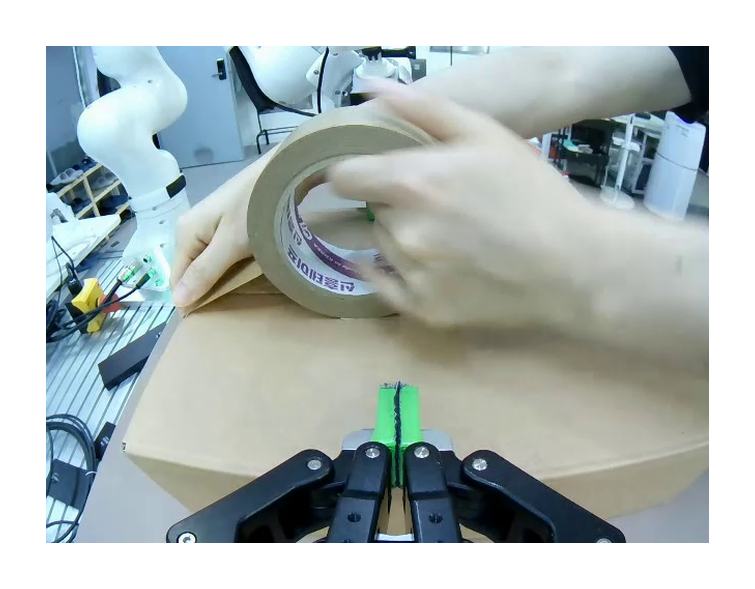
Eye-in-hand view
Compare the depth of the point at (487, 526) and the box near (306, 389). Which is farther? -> The box near (306, 389)
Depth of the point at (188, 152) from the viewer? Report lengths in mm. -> 3392 mm
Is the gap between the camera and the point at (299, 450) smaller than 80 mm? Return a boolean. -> False
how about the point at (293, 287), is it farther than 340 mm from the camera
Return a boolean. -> False
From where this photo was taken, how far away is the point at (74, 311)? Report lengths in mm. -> 542 mm
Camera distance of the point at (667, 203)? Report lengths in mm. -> 2254 mm
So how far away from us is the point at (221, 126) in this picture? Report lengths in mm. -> 3246 mm
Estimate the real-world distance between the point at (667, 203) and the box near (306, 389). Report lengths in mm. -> 3214 mm
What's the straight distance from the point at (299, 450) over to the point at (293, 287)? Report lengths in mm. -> 92 mm
